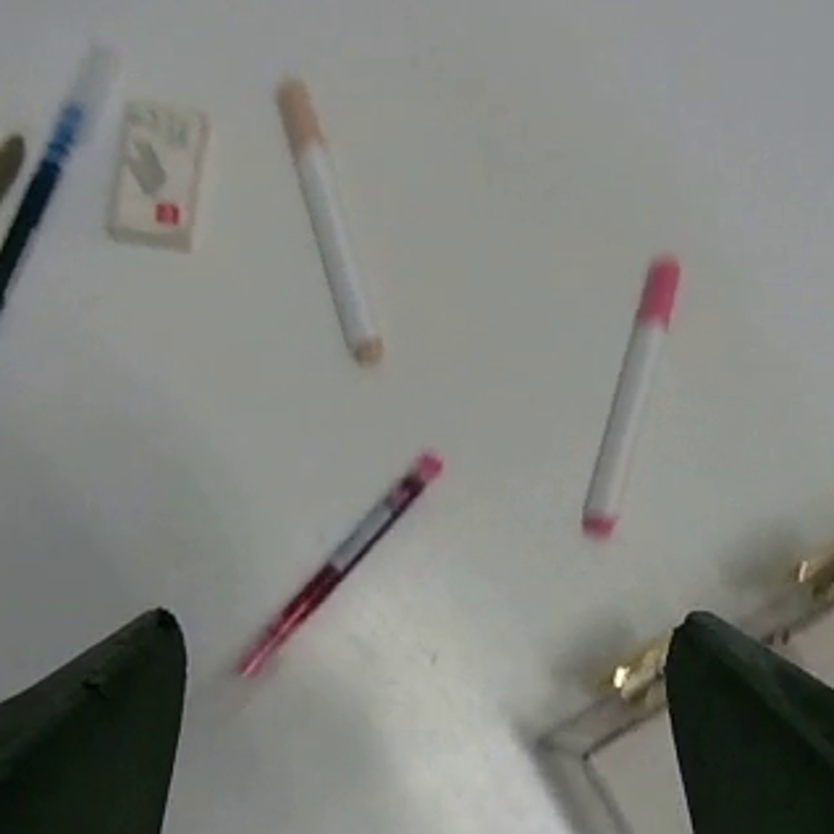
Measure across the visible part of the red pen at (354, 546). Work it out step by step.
True span ≈ 11.3 cm
Opposite edges: (240, 672), (438, 456)
Apparent span = √((438 - 240)² + (672 - 456)²) = 293 px
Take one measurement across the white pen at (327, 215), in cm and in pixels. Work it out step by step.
True span ≈ 12.5 cm
Opposite edges: (289, 80), (369, 362)
Apparent span = √((369 - 289)² + (362 - 80)²) = 293 px
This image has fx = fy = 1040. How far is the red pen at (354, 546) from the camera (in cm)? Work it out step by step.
Distance from the camera = focal length · true span / apparent span = 1040 · 11.3 / 293 = 40.1 cm
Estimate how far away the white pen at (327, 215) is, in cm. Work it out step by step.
Distance from the camera = focal length · true span / apparent span = 1040 · 12.5 / 293 = 44.4 cm
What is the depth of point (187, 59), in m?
0.428
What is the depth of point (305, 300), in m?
0.417
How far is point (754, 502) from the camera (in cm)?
43.0
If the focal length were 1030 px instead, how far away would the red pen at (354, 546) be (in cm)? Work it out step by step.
Distance from the camera = focal length · true span / apparent span = 1030 · 11.3 / 293 = 39.7 cm
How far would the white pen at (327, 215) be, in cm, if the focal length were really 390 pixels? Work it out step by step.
Distance from the camera = focal length · true span / apparent span = 390 · 12.5 / 293 = 16.6 cm
